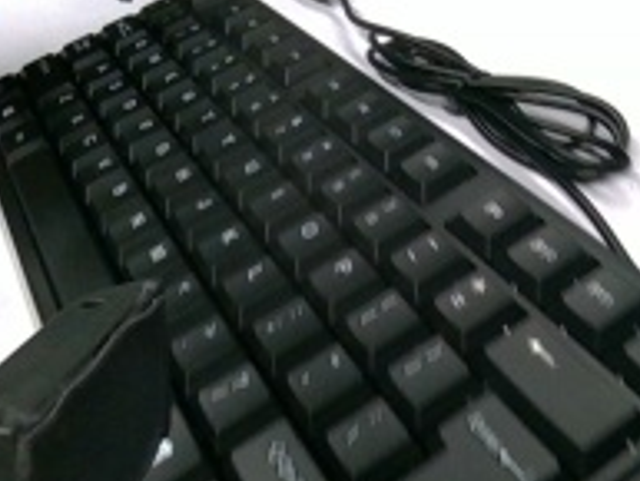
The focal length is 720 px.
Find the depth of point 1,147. Somewhere near 28.1 centimeters.
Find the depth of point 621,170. Somewhere near 21.1 centimeters.
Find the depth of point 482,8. Somewhere near 30.5 centimeters.
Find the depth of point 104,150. Somewhere near 25.6 centimeters.
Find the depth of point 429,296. Somewhere near 17.3 centimeters.
